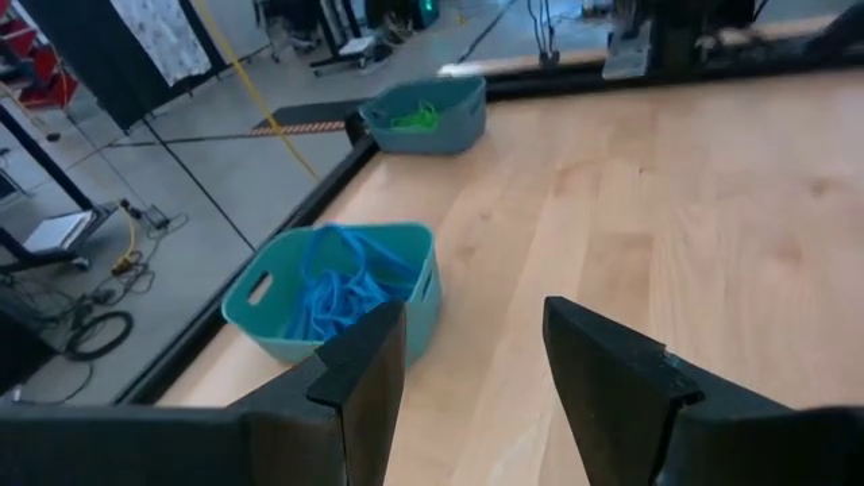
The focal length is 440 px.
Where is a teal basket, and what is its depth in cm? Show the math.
Location: (385, 108)
Edge pixels: (362, 116), (485, 116)
Apparent span = 485 − 362 = 123 px
True span ≈ 16.4 cm
Depth = focal length × true span / apparent span = 440 × 16.4 / 123 = 58.7 cm
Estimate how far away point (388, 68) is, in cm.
394.7
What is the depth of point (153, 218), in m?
2.773
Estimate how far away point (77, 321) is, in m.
2.087
